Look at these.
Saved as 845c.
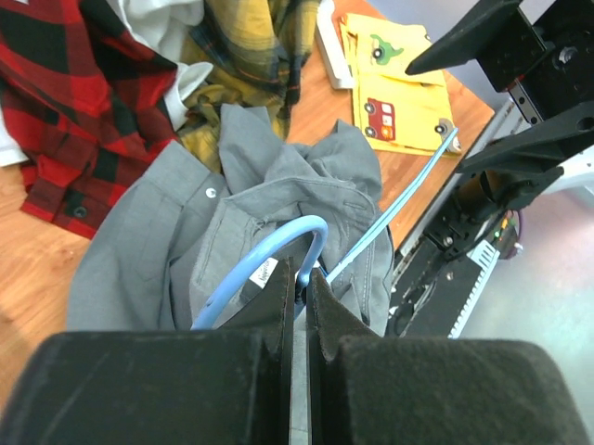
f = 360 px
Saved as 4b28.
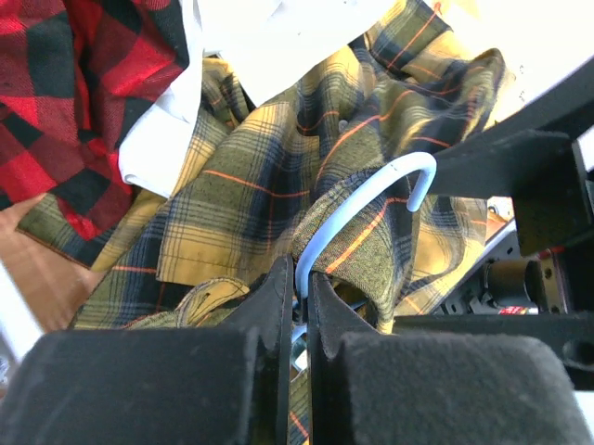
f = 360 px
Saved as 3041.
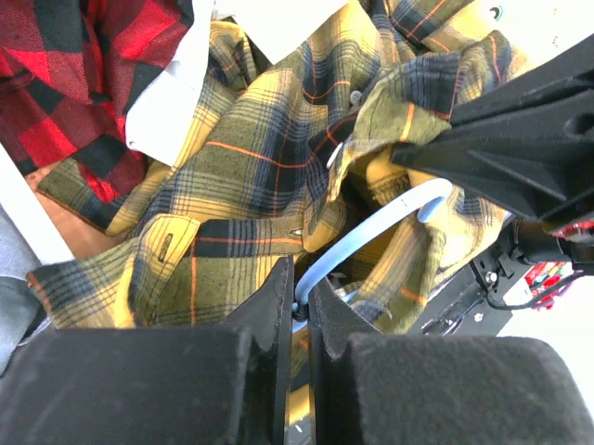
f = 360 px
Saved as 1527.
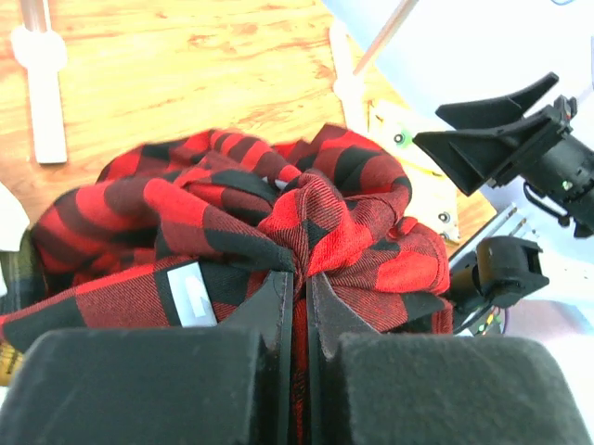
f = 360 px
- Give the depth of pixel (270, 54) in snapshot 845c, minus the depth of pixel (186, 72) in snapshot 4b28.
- 122 mm
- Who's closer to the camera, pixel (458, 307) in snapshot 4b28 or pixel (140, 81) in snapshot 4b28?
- pixel (140, 81) in snapshot 4b28
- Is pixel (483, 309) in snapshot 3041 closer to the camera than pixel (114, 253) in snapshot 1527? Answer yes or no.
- no
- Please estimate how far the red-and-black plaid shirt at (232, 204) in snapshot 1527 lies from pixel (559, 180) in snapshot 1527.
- 337 mm
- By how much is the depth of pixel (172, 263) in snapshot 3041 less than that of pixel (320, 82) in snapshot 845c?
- 378 mm
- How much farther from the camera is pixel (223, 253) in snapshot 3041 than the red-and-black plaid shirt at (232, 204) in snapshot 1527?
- 67 mm
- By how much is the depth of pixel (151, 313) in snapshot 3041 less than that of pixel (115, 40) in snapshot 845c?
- 132 mm
